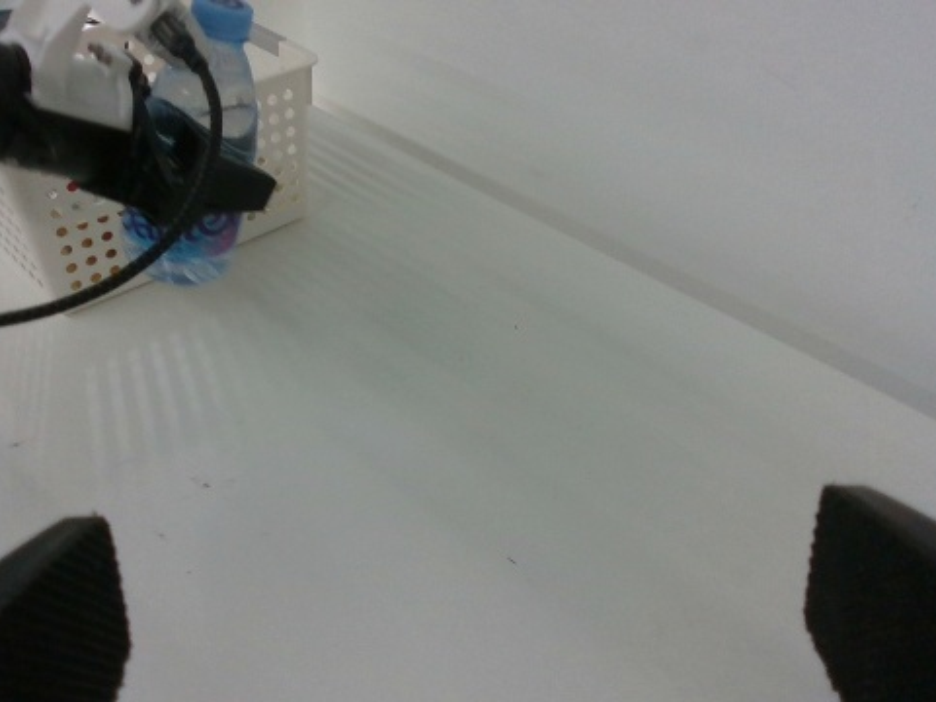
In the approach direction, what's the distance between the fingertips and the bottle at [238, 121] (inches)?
about 14.8 inches
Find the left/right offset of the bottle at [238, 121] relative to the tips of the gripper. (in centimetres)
11.0 centimetres left
